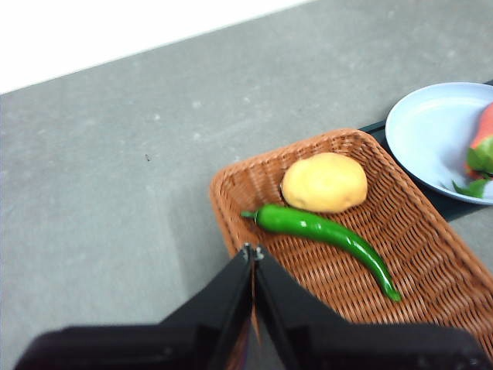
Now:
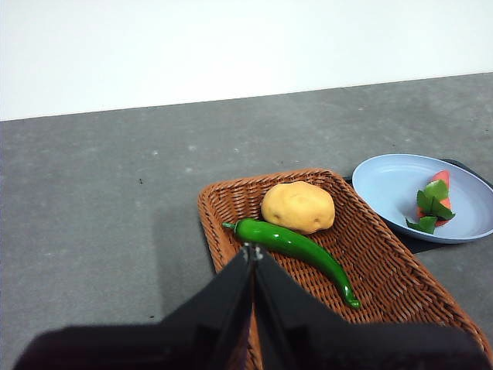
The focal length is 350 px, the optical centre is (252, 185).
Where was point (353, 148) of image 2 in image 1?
[384, 76]
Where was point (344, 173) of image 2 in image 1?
[376, 116]
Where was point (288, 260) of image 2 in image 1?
[317, 246]
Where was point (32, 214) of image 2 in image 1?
[43, 214]
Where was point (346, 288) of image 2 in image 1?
[384, 277]
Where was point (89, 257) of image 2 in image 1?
[109, 260]
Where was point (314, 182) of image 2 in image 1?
[341, 146]
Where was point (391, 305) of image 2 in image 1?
[436, 295]
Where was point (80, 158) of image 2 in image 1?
[79, 135]
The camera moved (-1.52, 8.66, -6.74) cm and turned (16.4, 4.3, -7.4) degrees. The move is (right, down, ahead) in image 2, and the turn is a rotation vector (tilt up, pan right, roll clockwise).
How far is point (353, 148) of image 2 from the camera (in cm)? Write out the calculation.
Same point in image 1: (384, 76)
Lens distortion: small
Without the rotation = (384, 76) rotated by (-16.4, -4.3, 7.4) degrees = (356, 196)
Shift in y = 196 − 148 = 48 px
Pixels from centre = 196 − 185 = 11 px
Depth = (focal length × move down − pixels from centre × move ahead) / shift = (350 × 8.66 − 11 × (-6.74)) / 48 = (3031 − (-74.14)) / 48 = 3105.14 / 48 = 64.7 cm
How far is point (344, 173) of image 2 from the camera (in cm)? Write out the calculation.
Same point in image 1: (376, 116)
Lens distortion: small
Without the rotation = (376, 116) rotated by (-16.4, -4.3, 7.4) degrees = (347, 232)
Shift in y = 232 − 173 = 59 px
Pixels from centre = 232 − 185 = 47 px
Depth = (focal length × move down − pixels from centre × move ahead) / shift = (350 × 8.66 − 47 × (-6.74)) / 59 = (3031 − (-316.78)) / 59 = 3347.78 / 59 = 56.7 cm
